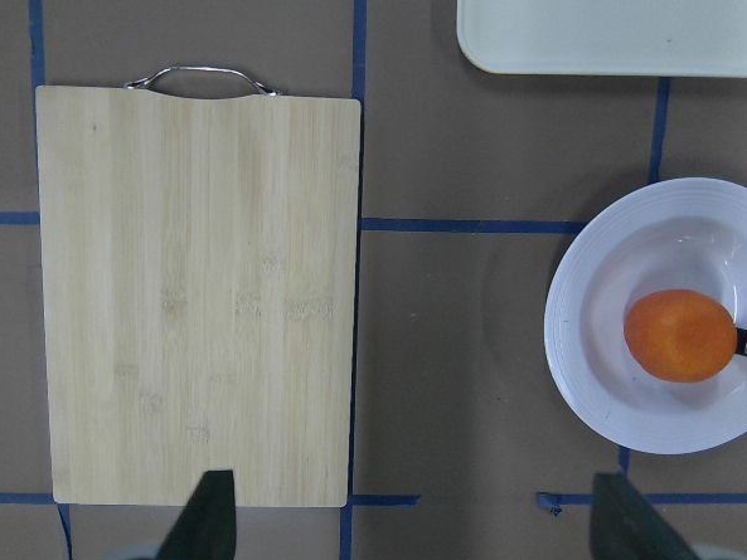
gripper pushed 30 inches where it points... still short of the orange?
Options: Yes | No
No

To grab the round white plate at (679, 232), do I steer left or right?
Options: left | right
right

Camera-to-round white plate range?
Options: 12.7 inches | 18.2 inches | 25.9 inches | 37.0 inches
18.2 inches

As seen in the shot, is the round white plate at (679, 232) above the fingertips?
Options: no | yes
yes

